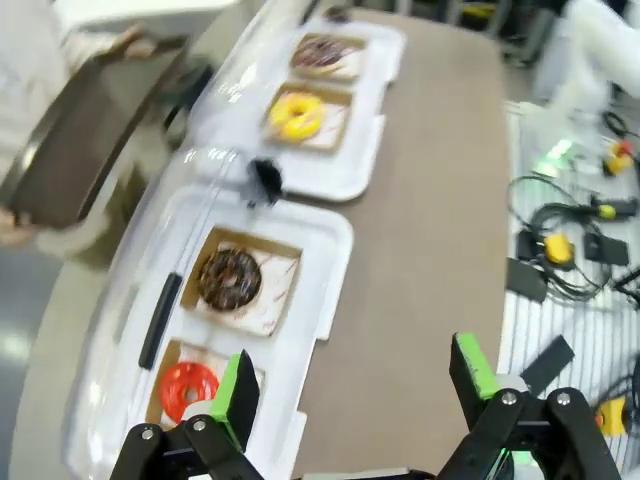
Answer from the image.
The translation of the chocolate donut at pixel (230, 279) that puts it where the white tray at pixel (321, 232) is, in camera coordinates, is 5 inches right, 3 inches up and 1 inch forward.
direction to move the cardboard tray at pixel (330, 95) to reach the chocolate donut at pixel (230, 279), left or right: left
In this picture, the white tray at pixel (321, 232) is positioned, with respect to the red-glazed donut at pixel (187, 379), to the right.
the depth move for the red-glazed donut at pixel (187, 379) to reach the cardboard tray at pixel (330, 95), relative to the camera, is farther
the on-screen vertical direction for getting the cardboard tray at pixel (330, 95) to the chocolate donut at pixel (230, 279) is down
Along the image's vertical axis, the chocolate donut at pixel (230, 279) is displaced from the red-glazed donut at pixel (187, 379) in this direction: up.
